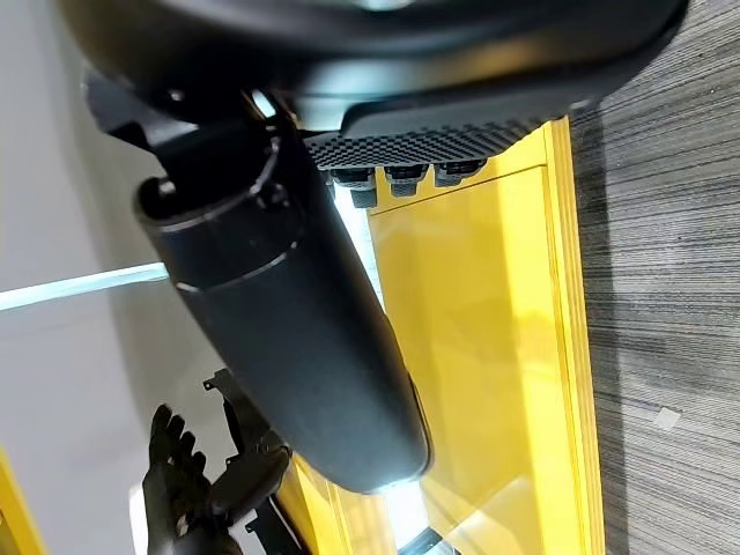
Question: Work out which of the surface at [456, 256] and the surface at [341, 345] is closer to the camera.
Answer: the surface at [341, 345]

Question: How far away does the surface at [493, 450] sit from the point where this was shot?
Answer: 684 mm

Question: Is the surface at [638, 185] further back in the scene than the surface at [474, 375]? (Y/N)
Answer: N

